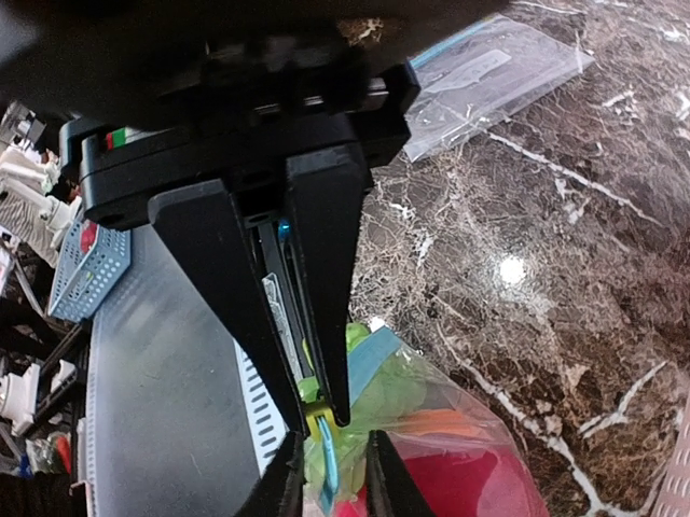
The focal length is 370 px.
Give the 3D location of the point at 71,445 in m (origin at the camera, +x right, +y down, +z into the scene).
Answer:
(-0.460, 0.325, 0.475)

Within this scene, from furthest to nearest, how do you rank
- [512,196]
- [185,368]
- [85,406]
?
[85,406]
[185,368]
[512,196]

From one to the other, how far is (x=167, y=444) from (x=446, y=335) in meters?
0.320

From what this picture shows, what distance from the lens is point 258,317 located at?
8.7cm

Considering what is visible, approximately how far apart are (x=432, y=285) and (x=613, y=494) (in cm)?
19.8

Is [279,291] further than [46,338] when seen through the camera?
No

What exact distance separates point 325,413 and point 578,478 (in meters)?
0.178

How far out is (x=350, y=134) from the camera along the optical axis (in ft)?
0.278

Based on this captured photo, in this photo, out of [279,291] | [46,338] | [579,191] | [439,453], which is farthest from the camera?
[46,338]

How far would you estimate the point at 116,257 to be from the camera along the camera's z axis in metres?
0.576

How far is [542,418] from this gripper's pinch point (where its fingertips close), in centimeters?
16.6

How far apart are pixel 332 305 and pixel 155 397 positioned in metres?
0.405

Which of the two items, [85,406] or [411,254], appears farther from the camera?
[85,406]

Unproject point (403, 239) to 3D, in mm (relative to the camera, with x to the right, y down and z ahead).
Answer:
(59, -17, 311)

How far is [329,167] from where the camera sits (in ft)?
0.272

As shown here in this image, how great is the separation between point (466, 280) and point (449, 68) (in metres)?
0.270

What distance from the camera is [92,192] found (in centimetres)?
7.3

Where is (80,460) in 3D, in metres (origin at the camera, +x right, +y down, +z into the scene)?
(-0.414, 0.327, 0.440)

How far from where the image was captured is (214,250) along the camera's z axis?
0.081m

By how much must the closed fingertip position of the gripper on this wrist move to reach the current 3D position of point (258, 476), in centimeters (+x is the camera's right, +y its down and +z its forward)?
(-6.5, 13.3, 17.9)

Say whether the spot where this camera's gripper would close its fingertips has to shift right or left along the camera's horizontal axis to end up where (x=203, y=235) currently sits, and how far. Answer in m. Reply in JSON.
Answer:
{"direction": "left", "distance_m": 0.030}

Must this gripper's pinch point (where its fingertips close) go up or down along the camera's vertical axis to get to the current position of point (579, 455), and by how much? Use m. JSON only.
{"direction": "down", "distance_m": 0.064}

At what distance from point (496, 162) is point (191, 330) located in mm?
374

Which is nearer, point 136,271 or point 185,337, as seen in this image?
point 185,337

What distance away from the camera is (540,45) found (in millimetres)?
321

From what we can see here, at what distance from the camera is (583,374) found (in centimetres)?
18.6

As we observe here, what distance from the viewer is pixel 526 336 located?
0.219m
